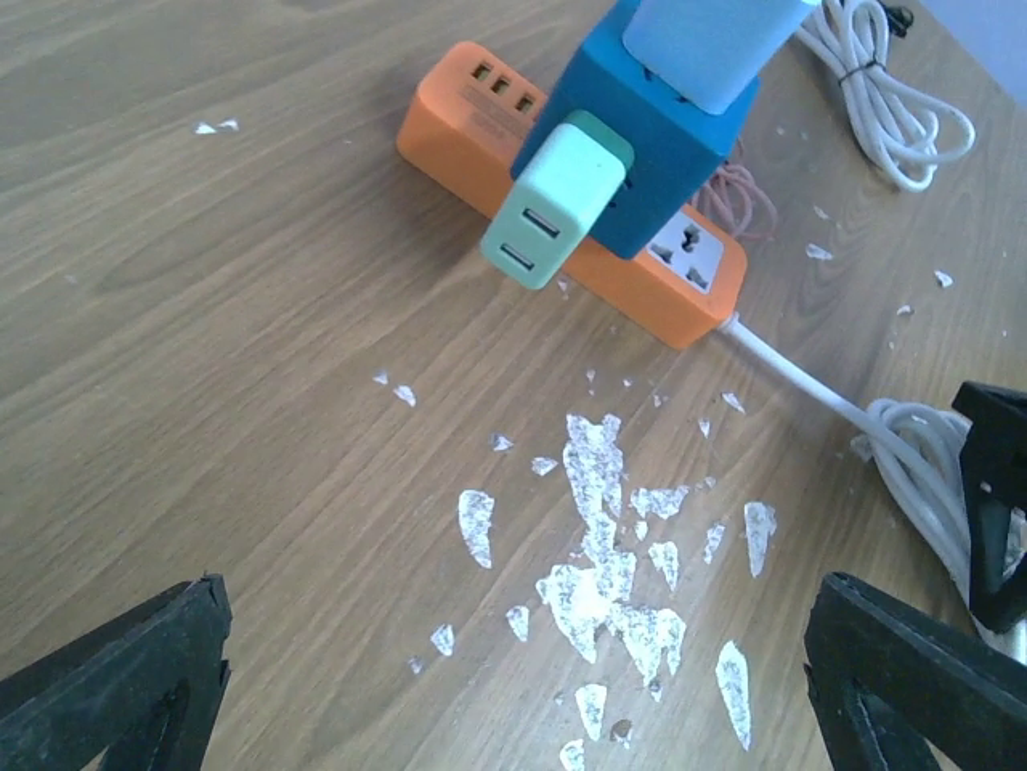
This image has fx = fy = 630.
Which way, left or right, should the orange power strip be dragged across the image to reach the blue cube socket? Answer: Right.
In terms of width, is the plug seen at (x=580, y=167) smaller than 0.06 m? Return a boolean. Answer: True
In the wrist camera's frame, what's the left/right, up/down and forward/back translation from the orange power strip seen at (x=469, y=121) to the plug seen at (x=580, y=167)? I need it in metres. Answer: Right by 0.037 m, then down by 0.038 m, then back by 0.055 m.
